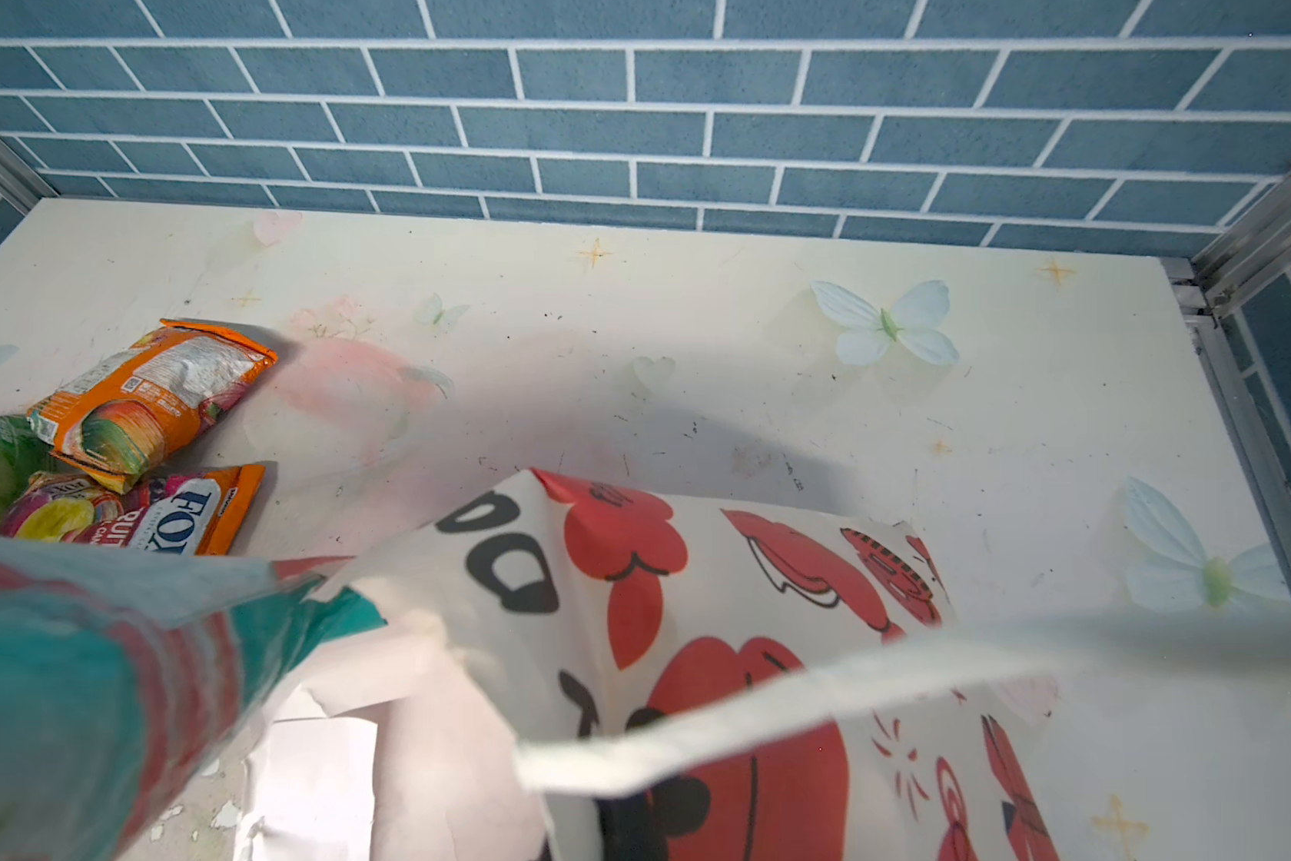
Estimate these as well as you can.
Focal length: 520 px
width of the orange candy packet at 133,410?
(1) 0.169 metres
(2) 0.022 metres
(3) 0.043 metres
(4) 0.085 metres
(4) 0.085 metres
depth from camera for the orange candy packet at 133,410
(1) 0.541 metres
(2) 0.363 metres
(2) 0.363 metres
